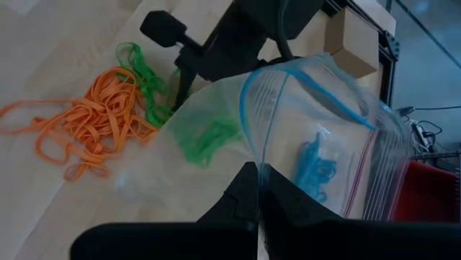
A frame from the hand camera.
Prompt: Set the gripper width for the small tan box at <351, 36>: how wide is it? I need it in cm. Leave out the unit.
Response: 14.1

